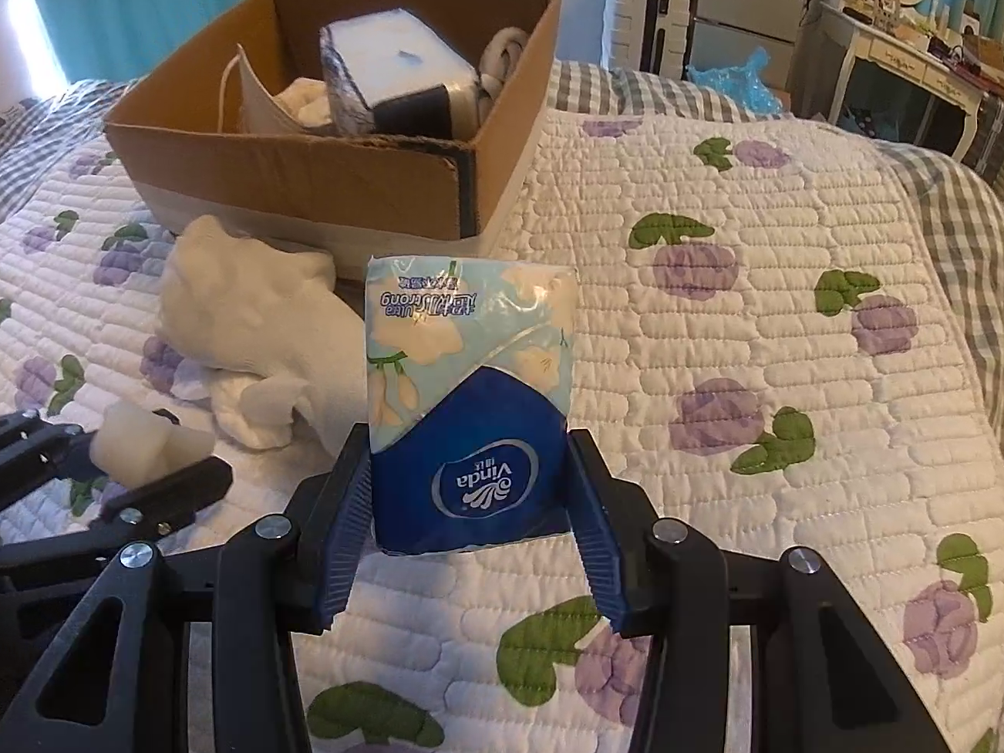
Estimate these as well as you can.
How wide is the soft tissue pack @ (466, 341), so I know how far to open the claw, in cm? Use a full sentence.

Width-wise, the soft tissue pack @ (466, 341) comes in at 4.5 centimeters.

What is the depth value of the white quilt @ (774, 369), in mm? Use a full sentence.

From the lens, the white quilt @ (774, 369) is about 193 millimeters away.

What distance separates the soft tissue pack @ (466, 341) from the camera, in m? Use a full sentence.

Looking through the camera, the soft tissue pack @ (466, 341) is about 0.102 meters away.

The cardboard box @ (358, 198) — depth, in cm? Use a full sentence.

The range from the camera to the cardboard box @ (358, 198) is 18.1 centimeters.

